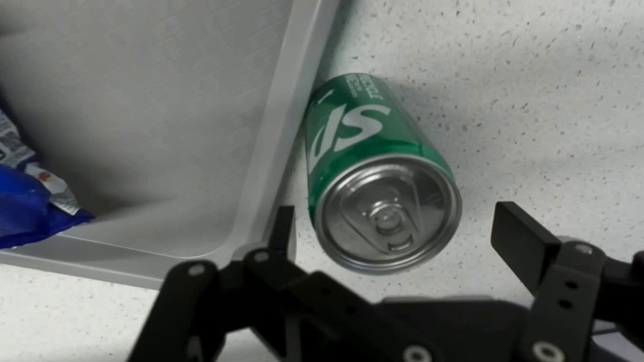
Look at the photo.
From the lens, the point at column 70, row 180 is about twenty-three centimetres away.
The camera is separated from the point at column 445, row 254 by twenty-eight centimetres.
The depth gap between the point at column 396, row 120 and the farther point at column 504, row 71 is seven centimetres.
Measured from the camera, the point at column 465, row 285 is thirty centimetres away.
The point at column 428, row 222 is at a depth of fourteen centimetres.
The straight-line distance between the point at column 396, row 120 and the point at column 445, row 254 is eighteen centimetres.
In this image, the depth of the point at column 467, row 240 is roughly twenty-eight centimetres.
